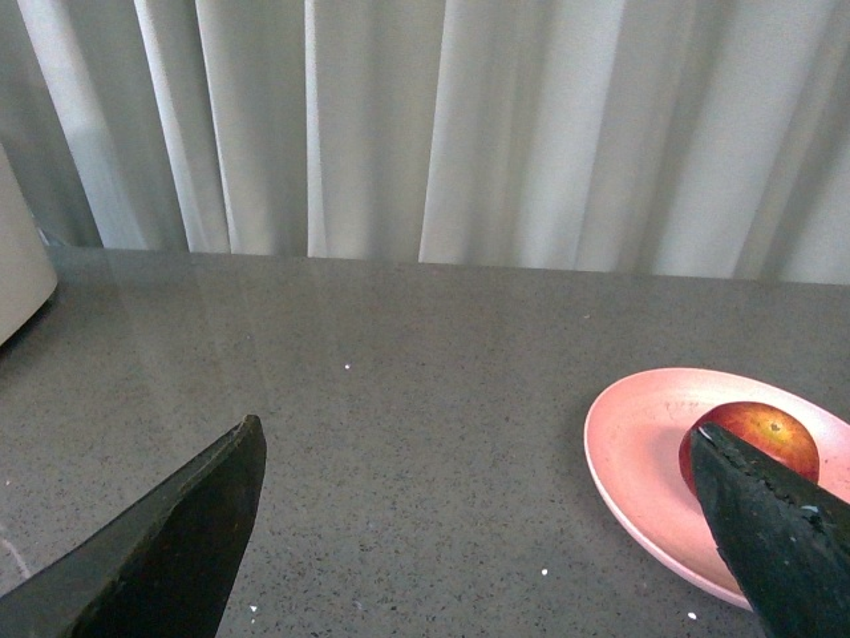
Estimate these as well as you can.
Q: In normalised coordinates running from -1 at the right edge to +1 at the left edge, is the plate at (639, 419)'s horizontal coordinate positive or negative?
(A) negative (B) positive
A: (A) negative
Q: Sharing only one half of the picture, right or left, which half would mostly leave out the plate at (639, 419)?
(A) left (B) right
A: (A) left
